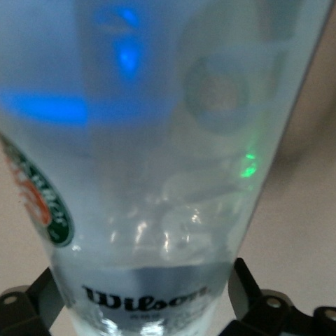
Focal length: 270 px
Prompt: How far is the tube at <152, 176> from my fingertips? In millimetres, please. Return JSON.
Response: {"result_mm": 131}

